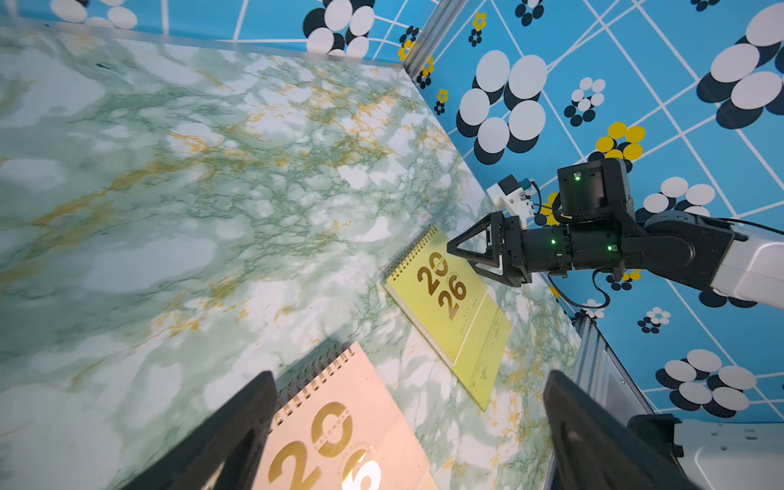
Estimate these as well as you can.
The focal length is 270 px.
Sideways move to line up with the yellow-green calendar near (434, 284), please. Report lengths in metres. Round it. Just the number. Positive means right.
0.04
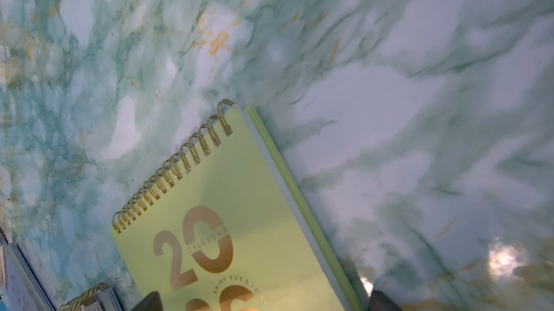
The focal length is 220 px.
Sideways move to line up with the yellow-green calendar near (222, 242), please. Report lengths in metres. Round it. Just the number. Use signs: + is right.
-0.02
